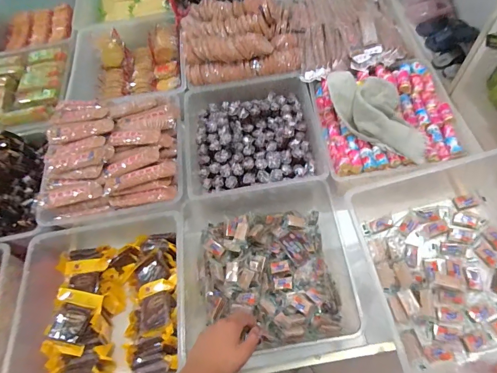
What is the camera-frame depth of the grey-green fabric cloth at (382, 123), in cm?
68.0
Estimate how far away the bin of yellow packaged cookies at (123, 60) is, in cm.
89.2
